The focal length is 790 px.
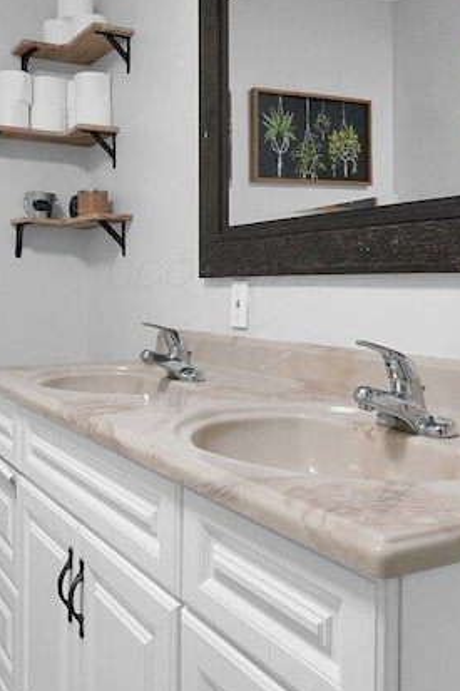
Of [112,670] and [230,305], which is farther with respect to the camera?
[230,305]

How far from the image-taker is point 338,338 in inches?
64.5

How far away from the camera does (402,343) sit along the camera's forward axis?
1475 mm

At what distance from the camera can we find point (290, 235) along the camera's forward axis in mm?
1738

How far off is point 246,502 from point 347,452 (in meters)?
0.49

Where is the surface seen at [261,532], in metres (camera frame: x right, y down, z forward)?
(0.03, 0.20, 0.87)

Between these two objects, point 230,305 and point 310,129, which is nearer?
point 310,129

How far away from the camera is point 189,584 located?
1.02 m

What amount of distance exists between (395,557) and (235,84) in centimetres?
150

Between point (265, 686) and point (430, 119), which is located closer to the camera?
point (265, 686)

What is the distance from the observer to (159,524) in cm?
110

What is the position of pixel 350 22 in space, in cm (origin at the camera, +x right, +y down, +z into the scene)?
(25, -66, 156)

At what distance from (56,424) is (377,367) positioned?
618 millimetres

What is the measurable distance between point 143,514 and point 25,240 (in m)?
1.86

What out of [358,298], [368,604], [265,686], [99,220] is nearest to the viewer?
[368,604]

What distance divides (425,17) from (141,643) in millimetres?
1132

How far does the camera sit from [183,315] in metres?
2.23

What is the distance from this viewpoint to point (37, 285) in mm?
2828

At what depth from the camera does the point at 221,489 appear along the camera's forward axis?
35.0 inches

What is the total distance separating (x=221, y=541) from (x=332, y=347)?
76cm

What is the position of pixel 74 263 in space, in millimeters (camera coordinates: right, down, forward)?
(-580, -311, 2892)

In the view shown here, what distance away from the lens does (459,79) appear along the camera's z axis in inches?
51.5

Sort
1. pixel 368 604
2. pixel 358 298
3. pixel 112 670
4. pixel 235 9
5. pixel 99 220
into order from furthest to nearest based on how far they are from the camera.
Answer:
1. pixel 99 220
2. pixel 235 9
3. pixel 358 298
4. pixel 112 670
5. pixel 368 604
